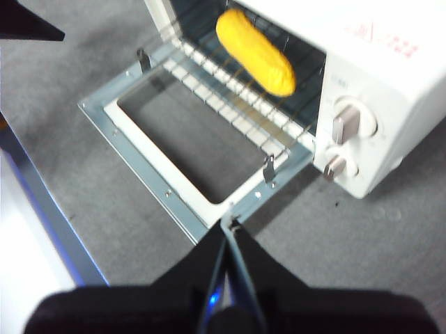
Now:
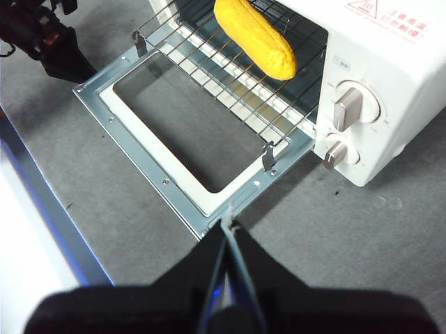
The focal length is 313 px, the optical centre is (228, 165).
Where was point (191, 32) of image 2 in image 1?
[194, 49]
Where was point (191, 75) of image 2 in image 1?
[194, 90]
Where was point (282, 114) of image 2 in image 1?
[282, 128]
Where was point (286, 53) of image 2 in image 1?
[286, 70]
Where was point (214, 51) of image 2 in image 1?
[216, 67]
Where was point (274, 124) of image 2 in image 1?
[275, 137]
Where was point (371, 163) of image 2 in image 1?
[370, 175]
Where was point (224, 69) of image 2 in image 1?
[225, 85]
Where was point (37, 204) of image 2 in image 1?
[40, 215]
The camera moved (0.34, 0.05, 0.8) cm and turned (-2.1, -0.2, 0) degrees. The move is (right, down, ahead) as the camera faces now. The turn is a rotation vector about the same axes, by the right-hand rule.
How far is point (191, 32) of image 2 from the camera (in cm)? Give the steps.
Match in image 1: (194, 49)
Lens distortion: small
Without the rotation = (194, 49) rotated by (2.1, 0.2, 0) degrees = (195, 36)
Disparity in x = 195 − 191 = 4 px, too small to triangulate
Depth ≈ 43.2 cm
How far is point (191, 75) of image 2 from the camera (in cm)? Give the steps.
Match in image 1: (194, 90)
Lens distortion: small
Without the rotation = (194, 90) rotated by (2.1, 0.2, 0) degrees = (195, 78)
Disparity in x = 195 − 191 = 4 px, too small to triangulate
Depth ≈ 43.9 cm
